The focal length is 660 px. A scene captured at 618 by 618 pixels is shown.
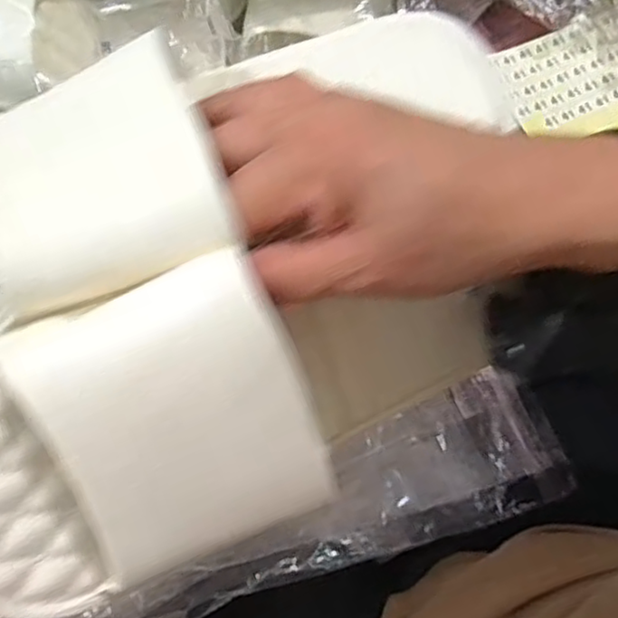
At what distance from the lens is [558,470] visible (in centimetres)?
39.7

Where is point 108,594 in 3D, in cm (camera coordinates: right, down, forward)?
(-7.8, 11.0, 24.8)

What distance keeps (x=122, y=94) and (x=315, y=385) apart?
143mm

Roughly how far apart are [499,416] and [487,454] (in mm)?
23

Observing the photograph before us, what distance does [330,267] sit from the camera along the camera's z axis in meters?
0.218

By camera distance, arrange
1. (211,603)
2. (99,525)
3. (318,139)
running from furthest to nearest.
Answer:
(211,603) > (99,525) > (318,139)

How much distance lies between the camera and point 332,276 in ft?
0.718

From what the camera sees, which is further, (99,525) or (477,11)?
(477,11)

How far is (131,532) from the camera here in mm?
228

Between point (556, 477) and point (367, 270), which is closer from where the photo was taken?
point (367, 270)

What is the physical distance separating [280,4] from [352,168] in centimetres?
31.2

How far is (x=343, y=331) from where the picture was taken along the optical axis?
0.896 feet

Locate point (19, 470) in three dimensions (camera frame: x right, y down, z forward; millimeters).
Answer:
(-105, 58, 228)

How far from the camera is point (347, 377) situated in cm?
28.2

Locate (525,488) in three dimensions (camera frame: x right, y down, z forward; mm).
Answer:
(121, 102, 397)

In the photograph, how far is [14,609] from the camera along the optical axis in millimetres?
232

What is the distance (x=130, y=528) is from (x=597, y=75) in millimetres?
452

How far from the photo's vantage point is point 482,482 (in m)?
0.398

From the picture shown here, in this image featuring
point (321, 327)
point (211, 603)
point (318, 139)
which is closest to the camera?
point (318, 139)

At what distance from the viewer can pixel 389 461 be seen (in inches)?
15.66

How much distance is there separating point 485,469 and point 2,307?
286 mm

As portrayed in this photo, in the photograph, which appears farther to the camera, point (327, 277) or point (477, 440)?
point (477, 440)

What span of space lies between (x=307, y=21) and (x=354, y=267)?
29.9 centimetres
